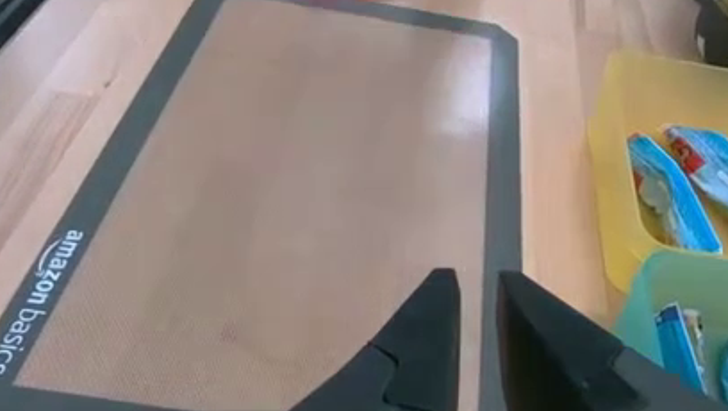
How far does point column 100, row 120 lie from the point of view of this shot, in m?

The depth is 0.433 meters.

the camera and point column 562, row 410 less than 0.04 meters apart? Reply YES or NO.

NO

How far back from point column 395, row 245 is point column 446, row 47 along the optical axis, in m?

Around 0.139 meters deeper.

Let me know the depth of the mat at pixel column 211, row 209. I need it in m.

Somewhere near 0.389 meters.

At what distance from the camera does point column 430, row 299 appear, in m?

Point column 430, row 299 sits about 0.089 meters away.

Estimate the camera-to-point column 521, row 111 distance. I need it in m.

Point column 521, row 111 sits about 0.477 meters away.

